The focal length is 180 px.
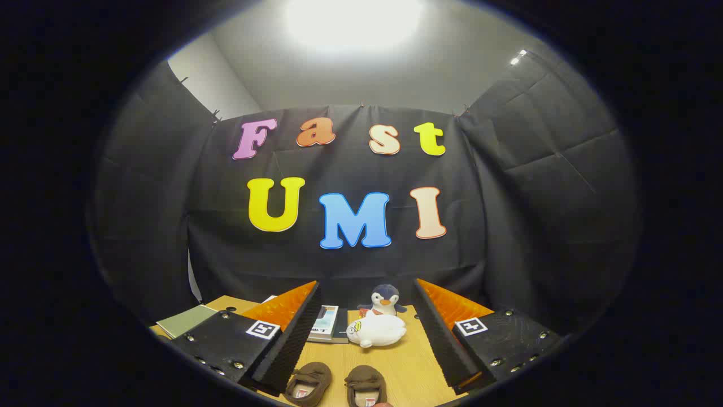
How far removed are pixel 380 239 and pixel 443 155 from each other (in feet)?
2.254

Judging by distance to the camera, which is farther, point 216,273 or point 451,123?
point 451,123

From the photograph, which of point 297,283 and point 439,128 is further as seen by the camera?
point 439,128

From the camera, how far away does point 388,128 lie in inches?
41.13

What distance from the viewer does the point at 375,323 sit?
46.9 centimetres

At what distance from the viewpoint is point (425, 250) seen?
0.905 meters

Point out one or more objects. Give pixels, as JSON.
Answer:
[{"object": "plain white wall", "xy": [211, 85]}, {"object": "wooden table", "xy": [412, 356]}]

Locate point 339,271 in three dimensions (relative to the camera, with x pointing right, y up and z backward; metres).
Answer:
(-0.139, -0.345, -0.875)

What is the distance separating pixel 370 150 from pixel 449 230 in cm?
67.2

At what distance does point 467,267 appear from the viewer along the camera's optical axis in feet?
2.845

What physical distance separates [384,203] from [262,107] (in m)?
3.013

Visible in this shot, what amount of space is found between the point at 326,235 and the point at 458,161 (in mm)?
907

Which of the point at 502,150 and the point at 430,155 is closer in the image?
the point at 502,150

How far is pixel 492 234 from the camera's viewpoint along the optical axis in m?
0.828

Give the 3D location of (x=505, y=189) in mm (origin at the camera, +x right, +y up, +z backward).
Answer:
(729, 127, -777)

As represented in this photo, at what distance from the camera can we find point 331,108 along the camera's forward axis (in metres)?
1.058

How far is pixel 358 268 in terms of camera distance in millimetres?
882

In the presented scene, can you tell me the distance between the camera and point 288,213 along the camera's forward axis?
35.53 inches
